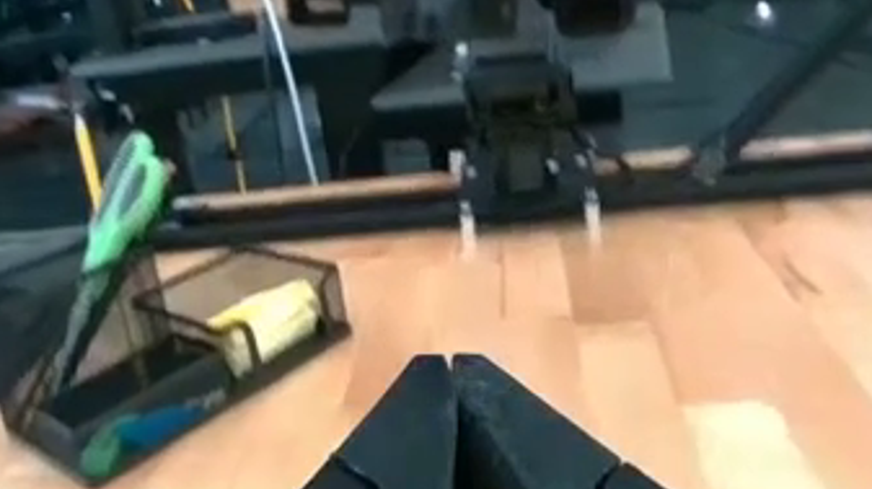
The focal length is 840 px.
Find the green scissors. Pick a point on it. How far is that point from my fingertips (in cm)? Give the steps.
Where the fingertips would meet: pixel (450, 393), depth: about 11.0 cm
Green scissors: pixel (138, 174), depth: about 49.9 cm
Ahead = object depth - fingertip depth = 49.9 - 11.0 = 38.9 cm
Right of the fingertips: about -14.9 cm
Down from the fingertips: about -6.2 cm
Distance = sqrt(ahead^2 + right^2 + down^2) = sqrt(38.9^2 + (-14.9)^2 + (-6.2)^2) = 42.1 cm
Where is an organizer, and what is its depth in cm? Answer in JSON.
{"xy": [166, 368], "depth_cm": 52.1}
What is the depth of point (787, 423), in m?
0.417
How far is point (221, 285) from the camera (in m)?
0.616
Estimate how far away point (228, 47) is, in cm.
111.7
